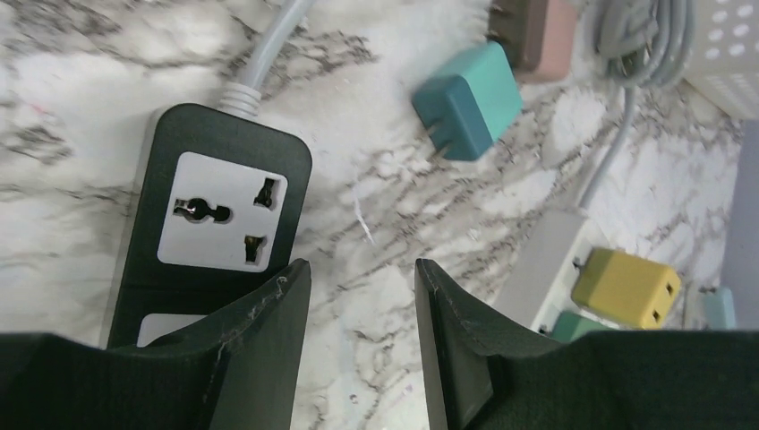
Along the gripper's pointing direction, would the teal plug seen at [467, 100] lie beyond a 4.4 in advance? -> No.
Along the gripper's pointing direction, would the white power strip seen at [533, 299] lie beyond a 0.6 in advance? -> Yes.
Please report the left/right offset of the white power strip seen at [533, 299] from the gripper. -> 0.100 m to the right.
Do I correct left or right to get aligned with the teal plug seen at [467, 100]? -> Right.
